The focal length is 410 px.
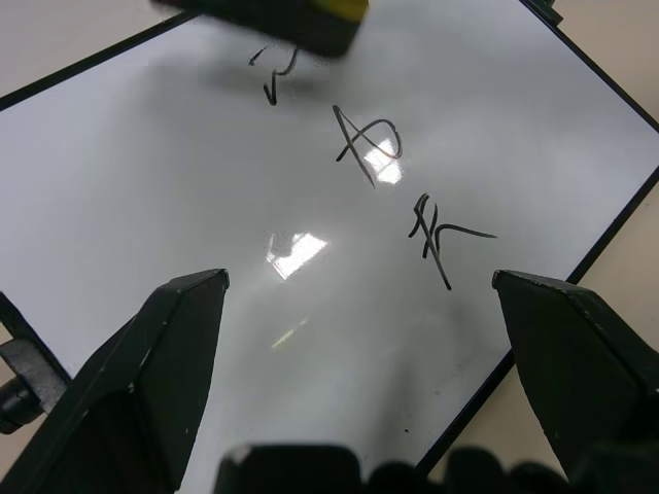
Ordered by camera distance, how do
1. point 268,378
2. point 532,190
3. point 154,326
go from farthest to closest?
point 532,190 → point 268,378 → point 154,326

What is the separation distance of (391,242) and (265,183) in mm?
57

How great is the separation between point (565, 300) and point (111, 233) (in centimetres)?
14.6

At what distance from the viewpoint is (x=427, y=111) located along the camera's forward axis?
192 millimetres

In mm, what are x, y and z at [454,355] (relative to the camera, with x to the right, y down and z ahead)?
(48, 41, 156)

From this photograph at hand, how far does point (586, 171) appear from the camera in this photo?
0.197m

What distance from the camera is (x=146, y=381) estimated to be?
0.061m

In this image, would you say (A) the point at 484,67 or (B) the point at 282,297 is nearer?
(B) the point at 282,297

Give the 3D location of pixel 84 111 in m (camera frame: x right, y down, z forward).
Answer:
(-0.098, -0.056, 0.162)

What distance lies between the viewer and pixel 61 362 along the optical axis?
134 mm

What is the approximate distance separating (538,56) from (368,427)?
209 mm

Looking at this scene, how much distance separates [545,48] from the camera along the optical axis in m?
0.221

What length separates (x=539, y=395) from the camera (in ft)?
0.278

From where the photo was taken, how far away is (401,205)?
6.83 inches

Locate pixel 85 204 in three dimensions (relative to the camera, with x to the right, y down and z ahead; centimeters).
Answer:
(-9.1, -1.7, 15.1)

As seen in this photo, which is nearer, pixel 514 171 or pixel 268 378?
pixel 268 378

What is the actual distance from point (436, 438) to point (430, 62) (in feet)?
0.570

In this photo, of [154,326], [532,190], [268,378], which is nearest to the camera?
[154,326]

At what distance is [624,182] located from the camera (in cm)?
20.0

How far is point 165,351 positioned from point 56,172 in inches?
4.87

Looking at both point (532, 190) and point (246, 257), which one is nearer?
point (246, 257)

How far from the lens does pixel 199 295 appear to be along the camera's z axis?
85 millimetres

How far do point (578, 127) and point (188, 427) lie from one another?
223mm
